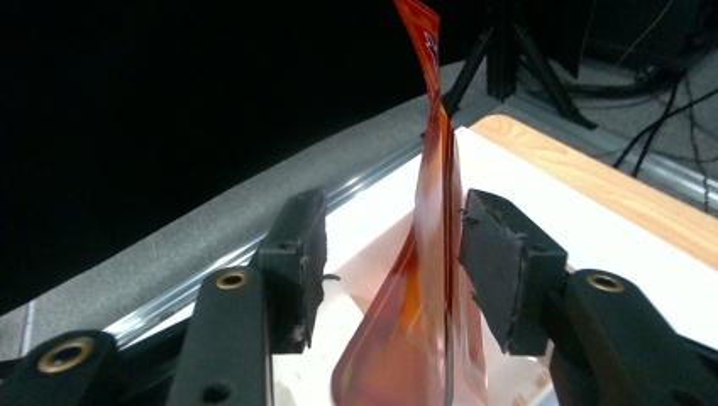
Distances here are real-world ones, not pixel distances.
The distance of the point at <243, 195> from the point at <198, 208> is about 0.18m.
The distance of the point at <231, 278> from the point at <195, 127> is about 1.17m.
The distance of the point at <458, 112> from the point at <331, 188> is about 0.61m.
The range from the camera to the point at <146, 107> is 1.01m.
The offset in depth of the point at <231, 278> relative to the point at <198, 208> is -1.37m.
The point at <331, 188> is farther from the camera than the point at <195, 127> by 0.22m.
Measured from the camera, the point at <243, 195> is 1.43m away.
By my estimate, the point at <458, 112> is 1.49m from the camera.
